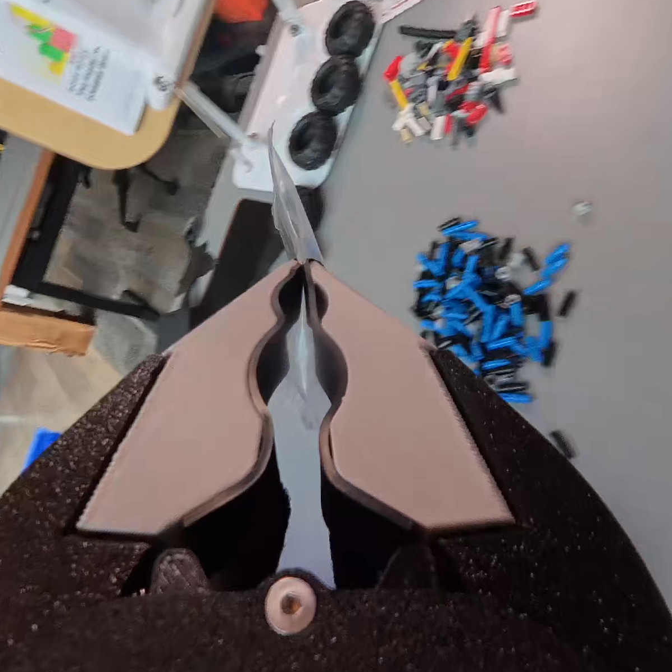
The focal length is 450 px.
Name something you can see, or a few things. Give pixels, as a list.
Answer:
- empty clear plastic bag (289, 205)

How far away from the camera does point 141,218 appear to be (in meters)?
2.356

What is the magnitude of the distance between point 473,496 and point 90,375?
2.633 meters

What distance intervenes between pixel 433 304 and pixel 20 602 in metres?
0.301

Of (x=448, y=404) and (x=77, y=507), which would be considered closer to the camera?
(x=77, y=507)

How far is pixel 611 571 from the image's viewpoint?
63 millimetres

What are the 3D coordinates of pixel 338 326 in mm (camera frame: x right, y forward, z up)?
(0, 105, 3)

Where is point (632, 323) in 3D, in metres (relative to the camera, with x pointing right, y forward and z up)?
(0.161, 0.255, 0.008)

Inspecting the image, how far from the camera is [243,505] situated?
0.069 meters

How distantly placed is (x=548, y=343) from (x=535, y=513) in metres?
0.233

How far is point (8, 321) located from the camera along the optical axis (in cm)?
212.8

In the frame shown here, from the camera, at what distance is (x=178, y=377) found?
8.9 centimetres

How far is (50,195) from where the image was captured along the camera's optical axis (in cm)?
147.8

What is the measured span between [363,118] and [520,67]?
14.3 cm

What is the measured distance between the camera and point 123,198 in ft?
7.372

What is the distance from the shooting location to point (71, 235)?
3.095 metres
